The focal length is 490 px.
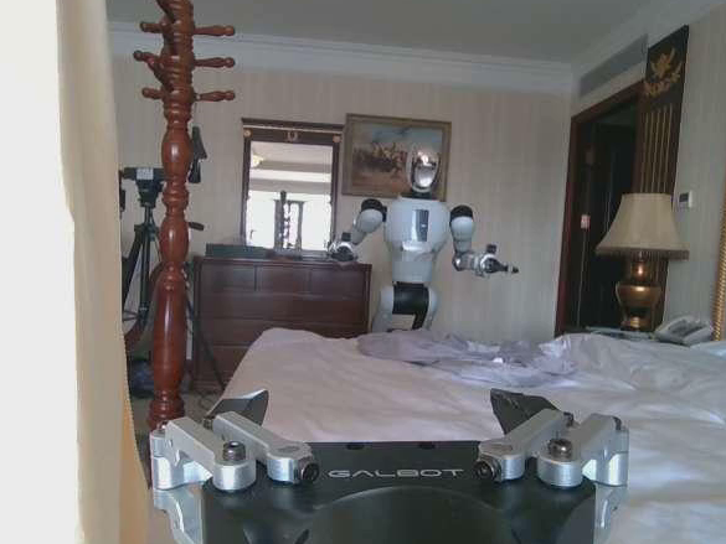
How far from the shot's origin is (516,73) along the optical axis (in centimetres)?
382.6

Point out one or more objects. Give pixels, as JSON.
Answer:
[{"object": "pale fabric", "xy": [30, 295]}]

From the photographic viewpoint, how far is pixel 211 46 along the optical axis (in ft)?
11.78

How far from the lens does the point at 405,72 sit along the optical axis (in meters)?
3.74

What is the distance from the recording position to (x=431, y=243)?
7.034 ft

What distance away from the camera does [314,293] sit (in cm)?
325.2

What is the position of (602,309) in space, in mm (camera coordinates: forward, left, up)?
(3747, -1829, -287)

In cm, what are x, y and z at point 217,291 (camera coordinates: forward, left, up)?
(315.7, 94.3, -13.0)

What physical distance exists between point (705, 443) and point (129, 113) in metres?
3.82

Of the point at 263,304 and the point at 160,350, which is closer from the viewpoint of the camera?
the point at 160,350

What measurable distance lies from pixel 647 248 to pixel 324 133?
7.395ft

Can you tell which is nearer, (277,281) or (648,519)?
(648,519)

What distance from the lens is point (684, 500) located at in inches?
25.39

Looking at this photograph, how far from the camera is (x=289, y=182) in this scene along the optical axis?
362.3 centimetres

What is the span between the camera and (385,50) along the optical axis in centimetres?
370.9

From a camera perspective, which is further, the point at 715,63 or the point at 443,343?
the point at 715,63

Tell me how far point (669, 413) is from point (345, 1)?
2963 mm

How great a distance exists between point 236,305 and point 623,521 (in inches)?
111.86
